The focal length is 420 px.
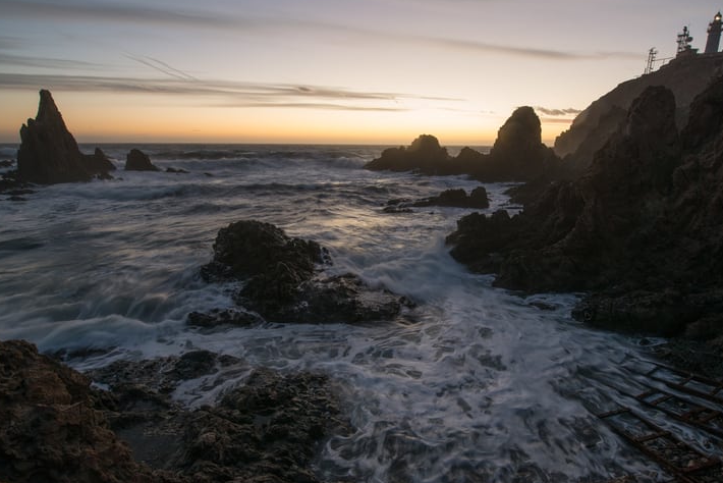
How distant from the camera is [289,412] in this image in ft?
21.3

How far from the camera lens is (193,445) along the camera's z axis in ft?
17.9

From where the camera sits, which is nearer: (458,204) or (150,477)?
(150,477)

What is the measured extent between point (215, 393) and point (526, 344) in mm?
6241

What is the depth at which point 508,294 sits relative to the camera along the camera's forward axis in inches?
463

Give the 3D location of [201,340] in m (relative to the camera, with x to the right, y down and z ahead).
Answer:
(-3.47, 2.19, 9.58)

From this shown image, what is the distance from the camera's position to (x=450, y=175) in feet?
151

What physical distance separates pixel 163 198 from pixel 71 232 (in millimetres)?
12465

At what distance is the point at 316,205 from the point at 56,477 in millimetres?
26213

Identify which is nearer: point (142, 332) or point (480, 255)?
point (142, 332)

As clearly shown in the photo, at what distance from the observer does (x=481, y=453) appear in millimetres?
5624

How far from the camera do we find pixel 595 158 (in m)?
13.3

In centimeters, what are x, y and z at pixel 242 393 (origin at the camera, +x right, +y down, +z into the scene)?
(-187, 245, 690)

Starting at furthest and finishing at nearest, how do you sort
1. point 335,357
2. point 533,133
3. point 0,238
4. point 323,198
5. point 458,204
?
point 533,133 → point 323,198 → point 458,204 → point 0,238 → point 335,357

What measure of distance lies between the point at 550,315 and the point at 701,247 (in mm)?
3916

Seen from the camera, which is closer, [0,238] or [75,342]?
[75,342]

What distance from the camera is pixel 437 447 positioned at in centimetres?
580

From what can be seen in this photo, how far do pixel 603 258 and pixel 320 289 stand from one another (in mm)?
7982

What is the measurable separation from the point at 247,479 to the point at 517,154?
4109 centimetres

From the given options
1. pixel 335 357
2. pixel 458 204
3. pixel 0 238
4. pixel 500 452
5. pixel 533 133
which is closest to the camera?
pixel 500 452

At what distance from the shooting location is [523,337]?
915 centimetres

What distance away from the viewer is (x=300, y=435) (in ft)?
19.6

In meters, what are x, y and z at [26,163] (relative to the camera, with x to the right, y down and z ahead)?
(-29.72, -6.88, 41.32)
